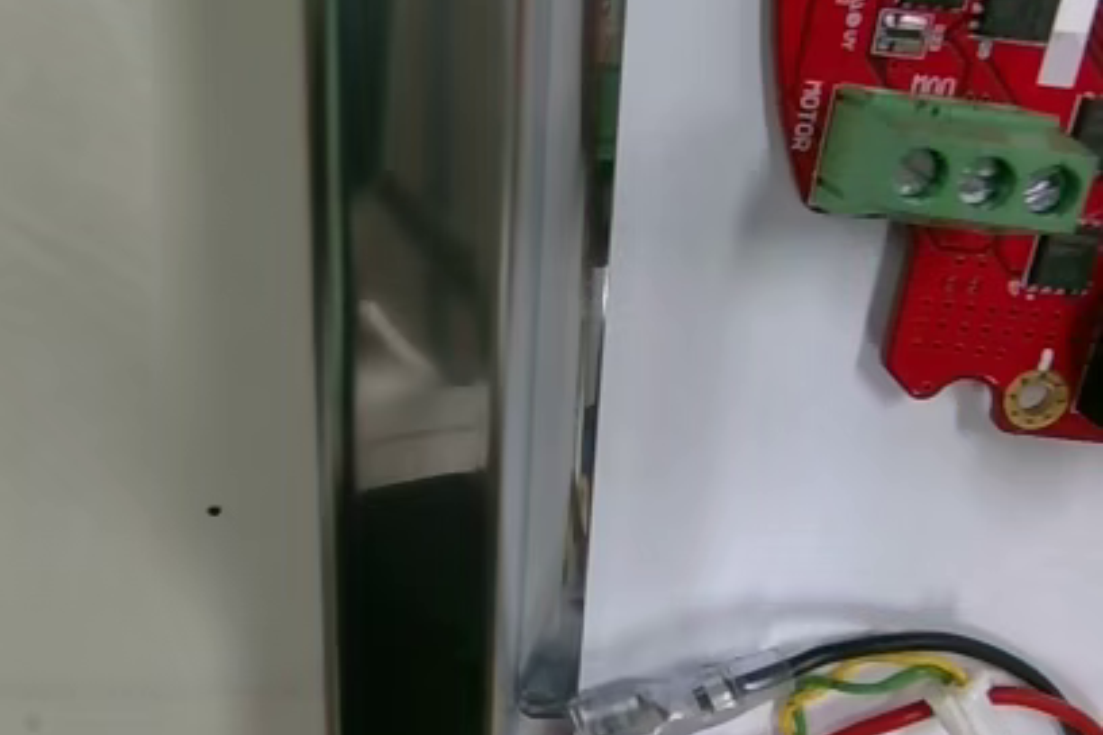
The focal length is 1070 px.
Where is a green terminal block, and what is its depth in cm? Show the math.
Position in the image: (871, 155)
Endpoints: (948, 225), (964, 105)
Apparent size = √((964 − 948)² + (225 − 105)²) = 121 px
True size ≈ 1.1 cm
Distance = focal length × true size / apparent size = 1070 × 1.1 / 121 = 9.7 cm
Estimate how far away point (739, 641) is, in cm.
12.7
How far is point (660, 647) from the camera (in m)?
0.127
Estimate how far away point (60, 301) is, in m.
0.108
